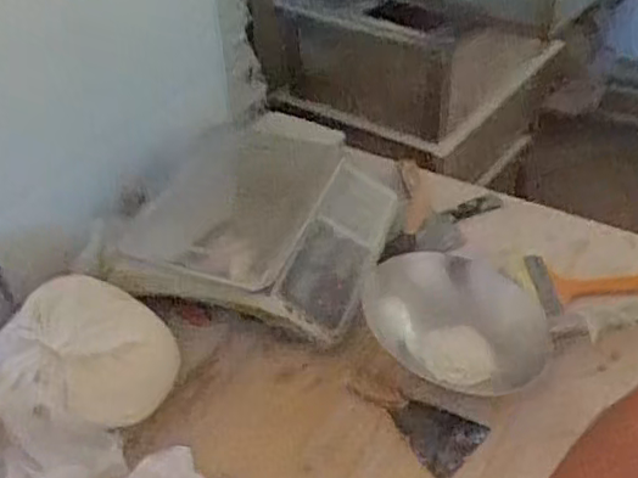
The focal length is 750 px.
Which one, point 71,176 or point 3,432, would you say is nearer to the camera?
point 3,432

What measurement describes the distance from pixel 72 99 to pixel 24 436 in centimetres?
47.8

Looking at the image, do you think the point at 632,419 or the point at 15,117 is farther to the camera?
the point at 15,117

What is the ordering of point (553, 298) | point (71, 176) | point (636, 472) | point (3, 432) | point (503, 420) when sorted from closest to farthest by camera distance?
1. point (636, 472)
2. point (3, 432)
3. point (503, 420)
4. point (553, 298)
5. point (71, 176)

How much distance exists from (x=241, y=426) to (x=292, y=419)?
0.060 metres

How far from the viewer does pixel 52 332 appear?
83.9 centimetres

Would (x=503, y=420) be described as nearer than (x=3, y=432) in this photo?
No

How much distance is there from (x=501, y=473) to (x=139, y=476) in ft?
1.285

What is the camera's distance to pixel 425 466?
0.843m

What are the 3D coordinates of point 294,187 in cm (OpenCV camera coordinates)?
(-3.8, -7.9, 116.0)

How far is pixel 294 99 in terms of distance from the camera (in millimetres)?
1790

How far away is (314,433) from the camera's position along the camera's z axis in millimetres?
867

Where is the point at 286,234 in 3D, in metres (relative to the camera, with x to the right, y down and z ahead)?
(-0.051, -0.008, 1.201)

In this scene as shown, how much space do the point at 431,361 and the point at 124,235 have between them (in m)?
0.535

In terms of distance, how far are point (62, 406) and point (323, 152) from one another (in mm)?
549

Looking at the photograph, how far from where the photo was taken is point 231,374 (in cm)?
91.4

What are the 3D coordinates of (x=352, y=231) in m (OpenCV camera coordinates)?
(0.048, -0.011, 1.080)

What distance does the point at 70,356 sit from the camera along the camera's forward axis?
834 mm

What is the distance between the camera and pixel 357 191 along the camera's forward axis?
1.111 meters

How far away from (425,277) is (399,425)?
0.194 m

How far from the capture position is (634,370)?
2.968 ft

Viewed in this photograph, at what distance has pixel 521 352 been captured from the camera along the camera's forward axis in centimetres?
91.5

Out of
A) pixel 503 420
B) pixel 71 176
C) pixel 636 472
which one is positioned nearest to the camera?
pixel 636 472
